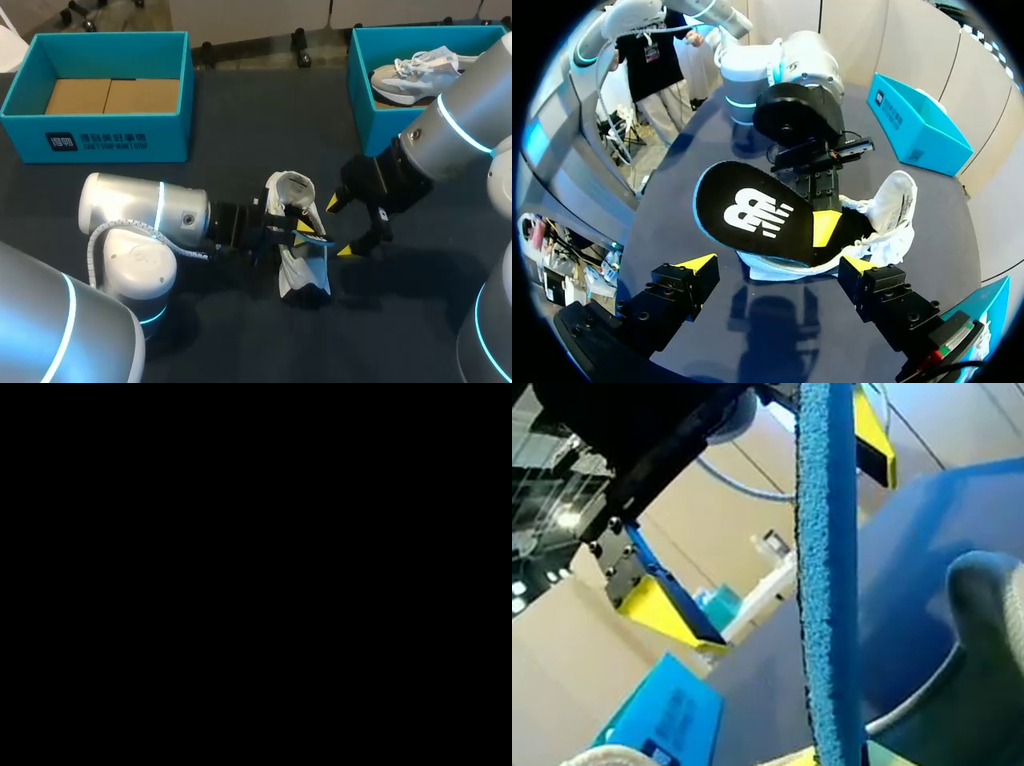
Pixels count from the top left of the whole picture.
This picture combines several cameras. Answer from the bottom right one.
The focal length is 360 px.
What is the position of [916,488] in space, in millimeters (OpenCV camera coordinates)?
(333, -205, 766)

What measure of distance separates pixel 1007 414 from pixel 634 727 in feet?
7.92

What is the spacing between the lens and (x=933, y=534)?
468 mm

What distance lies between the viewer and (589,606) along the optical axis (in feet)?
8.69

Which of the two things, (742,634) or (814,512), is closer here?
(814,512)

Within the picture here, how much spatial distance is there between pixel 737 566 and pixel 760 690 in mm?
1850

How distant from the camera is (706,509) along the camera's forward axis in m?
2.28

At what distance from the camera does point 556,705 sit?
2074 mm

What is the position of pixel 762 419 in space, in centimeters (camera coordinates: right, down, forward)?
(-6.5, -89.9, 198.5)

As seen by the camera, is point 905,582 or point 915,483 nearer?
point 905,582

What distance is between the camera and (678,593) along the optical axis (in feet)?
0.44

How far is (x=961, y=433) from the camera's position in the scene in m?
1.82

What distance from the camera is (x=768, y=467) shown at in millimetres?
2084

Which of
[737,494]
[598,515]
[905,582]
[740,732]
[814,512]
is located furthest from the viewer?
[737,494]

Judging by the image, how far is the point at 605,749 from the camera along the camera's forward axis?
0.355 feet

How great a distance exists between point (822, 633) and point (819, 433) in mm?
39
